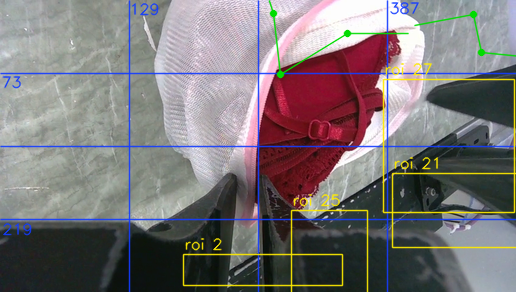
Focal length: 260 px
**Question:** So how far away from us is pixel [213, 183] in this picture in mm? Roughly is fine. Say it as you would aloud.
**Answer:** one hundred forty-seven millimetres

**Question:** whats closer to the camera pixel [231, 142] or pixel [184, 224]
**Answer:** pixel [184, 224]

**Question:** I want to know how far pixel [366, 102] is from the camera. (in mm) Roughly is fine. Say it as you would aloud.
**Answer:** one hundred fifty-nine millimetres

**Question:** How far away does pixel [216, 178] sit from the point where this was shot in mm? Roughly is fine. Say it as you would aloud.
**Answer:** one hundred forty-four millimetres

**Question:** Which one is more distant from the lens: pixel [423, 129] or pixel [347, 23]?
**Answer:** pixel [423, 129]

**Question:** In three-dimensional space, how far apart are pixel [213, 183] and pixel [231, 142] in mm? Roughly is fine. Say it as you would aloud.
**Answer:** twenty-eight millimetres

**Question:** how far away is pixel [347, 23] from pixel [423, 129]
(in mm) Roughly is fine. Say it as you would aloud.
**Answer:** two hundred eighty-two millimetres

